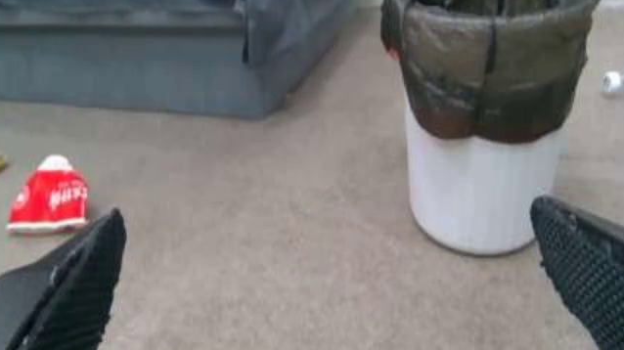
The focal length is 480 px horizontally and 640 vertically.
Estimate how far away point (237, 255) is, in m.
0.734
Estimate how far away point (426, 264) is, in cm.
67.6
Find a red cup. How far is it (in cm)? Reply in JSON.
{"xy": [51, 196], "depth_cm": 81.4}
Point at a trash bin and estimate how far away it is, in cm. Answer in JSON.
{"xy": [480, 185], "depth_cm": 62.0}
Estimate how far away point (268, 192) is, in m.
0.865
